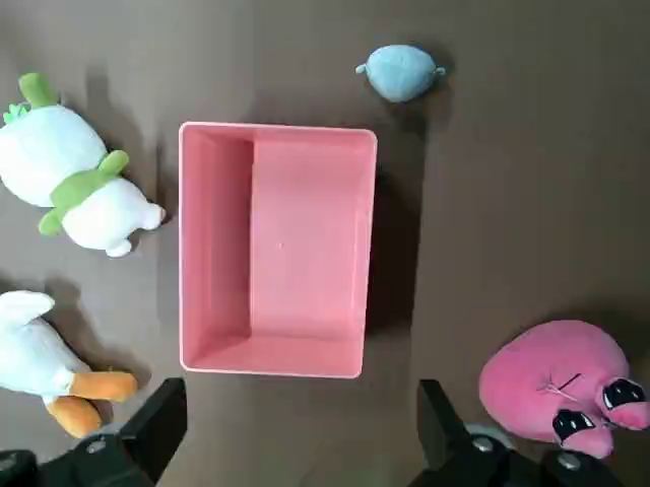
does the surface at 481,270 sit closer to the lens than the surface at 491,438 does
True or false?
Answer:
false
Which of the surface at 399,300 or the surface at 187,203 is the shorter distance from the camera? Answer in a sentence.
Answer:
Of the surface at 187,203 and the surface at 399,300, the one nearer the lens is the surface at 187,203.
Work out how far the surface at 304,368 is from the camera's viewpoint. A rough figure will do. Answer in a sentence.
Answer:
The camera sees the surface at 304,368 at a depth of 531 millimetres.
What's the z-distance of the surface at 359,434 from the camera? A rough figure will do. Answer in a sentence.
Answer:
The camera sees the surface at 359,434 at a depth of 634 millimetres.
